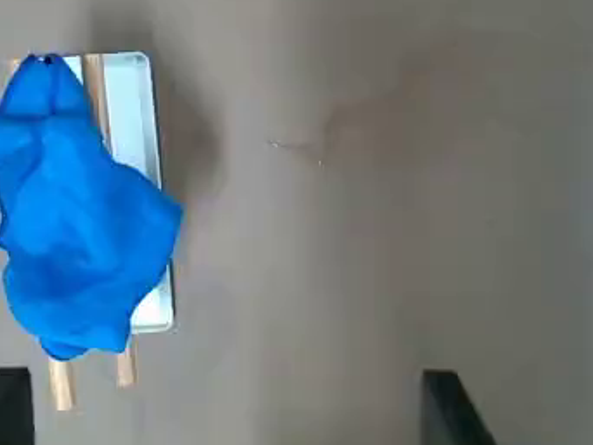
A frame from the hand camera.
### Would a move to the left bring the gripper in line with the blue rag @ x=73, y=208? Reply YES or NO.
YES

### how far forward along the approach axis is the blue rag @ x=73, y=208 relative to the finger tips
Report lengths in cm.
25.4

